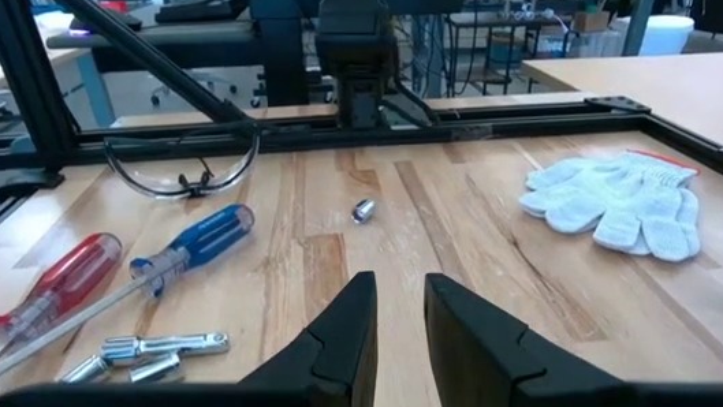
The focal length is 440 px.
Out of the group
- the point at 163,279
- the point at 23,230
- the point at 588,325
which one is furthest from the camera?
the point at 23,230

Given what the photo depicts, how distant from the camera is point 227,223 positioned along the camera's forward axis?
35.4 centimetres

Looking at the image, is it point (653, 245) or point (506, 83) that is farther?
point (506, 83)

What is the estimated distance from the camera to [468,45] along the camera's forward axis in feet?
9.122

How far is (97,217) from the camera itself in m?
0.415

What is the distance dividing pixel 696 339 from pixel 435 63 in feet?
8.123

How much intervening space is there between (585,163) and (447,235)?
189mm

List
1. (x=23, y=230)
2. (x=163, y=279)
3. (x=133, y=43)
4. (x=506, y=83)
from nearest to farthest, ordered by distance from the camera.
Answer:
(x=163, y=279) < (x=23, y=230) < (x=133, y=43) < (x=506, y=83)

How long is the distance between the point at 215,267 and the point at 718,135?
2.104ft

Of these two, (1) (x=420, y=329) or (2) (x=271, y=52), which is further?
(2) (x=271, y=52)

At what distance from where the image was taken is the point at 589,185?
0.416 meters

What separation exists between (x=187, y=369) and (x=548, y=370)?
24.6 cm

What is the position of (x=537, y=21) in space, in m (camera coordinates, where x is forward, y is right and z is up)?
(2.440, 0.964, 0.997)

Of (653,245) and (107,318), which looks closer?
(107,318)

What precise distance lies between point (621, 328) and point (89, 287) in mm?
362

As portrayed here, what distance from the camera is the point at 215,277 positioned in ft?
1.089

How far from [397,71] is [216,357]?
391 millimetres

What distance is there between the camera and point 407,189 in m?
0.449

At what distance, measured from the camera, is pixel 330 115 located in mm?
588

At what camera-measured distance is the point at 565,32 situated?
2.575 m

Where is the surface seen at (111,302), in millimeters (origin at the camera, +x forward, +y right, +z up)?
(296, -169, -67)

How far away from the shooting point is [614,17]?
107.61 inches

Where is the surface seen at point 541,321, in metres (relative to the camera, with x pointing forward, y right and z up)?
(0.284, 0.117, -0.077)
